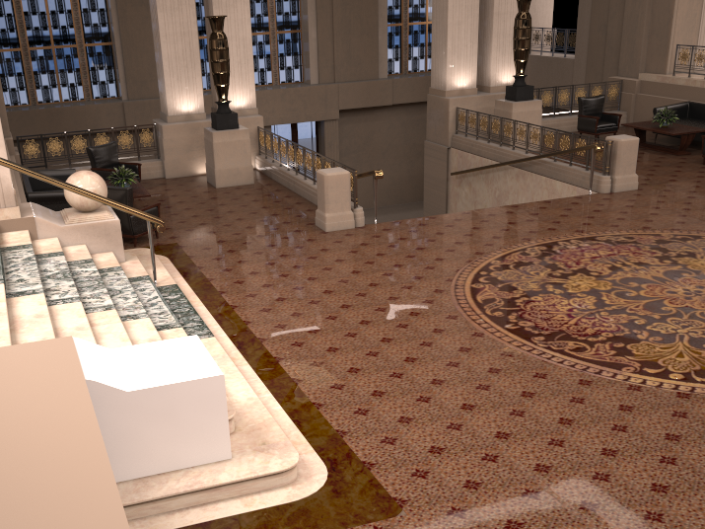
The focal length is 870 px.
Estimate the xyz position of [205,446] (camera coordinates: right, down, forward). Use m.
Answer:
(-1.03, 1.28, 5.98)

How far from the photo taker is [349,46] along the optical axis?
24583mm

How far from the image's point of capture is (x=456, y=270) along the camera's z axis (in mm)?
10622

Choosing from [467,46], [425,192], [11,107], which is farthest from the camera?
[11,107]

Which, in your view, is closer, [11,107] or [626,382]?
[626,382]

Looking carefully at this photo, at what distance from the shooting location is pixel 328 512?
5659 millimetres

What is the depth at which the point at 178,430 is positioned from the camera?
5869mm

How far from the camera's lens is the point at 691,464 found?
6197 mm

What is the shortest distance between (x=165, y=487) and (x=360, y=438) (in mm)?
1631

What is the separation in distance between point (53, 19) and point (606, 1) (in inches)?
522

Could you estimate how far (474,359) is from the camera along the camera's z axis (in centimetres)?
806

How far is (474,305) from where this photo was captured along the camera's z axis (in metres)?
9.48

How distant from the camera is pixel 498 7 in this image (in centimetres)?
1854

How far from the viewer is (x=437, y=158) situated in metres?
19.0

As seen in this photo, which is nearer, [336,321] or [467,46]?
[336,321]

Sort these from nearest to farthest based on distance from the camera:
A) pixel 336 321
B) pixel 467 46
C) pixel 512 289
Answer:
1. pixel 336 321
2. pixel 512 289
3. pixel 467 46

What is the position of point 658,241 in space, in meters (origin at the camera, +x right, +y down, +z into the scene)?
(3.94, -0.27, 11.61)

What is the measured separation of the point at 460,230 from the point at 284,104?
12.6 meters

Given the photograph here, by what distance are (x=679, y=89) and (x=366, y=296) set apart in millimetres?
11957

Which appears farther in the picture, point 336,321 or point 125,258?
point 125,258

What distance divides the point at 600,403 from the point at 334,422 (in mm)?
2193

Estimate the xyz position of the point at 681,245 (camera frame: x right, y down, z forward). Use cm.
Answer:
(417, -22, 1141)

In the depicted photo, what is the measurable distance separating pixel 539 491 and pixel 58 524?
334cm
